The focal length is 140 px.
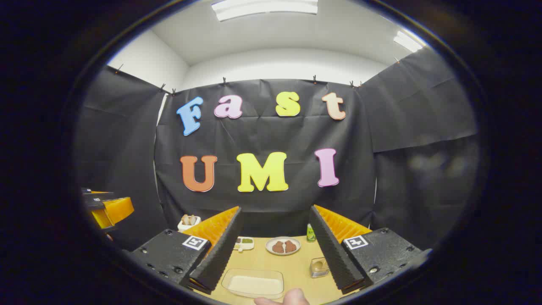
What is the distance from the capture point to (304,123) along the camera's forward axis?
1010 millimetres

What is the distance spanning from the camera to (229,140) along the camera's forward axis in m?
0.963

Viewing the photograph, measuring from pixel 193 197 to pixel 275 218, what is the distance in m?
0.634

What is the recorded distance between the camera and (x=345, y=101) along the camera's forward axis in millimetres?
1042

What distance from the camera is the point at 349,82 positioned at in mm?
1140

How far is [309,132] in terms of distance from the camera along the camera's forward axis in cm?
98.8

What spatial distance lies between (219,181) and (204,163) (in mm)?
193

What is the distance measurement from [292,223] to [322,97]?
1.190m

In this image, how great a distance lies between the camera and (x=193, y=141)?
908 mm

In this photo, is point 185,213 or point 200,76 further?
point 200,76

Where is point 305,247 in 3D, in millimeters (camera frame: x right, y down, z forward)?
(199, 607, 586)

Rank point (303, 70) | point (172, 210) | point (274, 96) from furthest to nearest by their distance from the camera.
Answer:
point (303, 70) > point (274, 96) > point (172, 210)

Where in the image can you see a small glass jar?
(318, 267)

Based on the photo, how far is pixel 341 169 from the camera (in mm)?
922

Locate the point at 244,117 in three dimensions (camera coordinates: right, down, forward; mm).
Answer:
(-204, -327, 1005)

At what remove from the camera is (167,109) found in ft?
2.648

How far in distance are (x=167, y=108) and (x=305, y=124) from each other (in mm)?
1160

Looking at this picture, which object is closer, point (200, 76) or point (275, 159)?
point (275, 159)
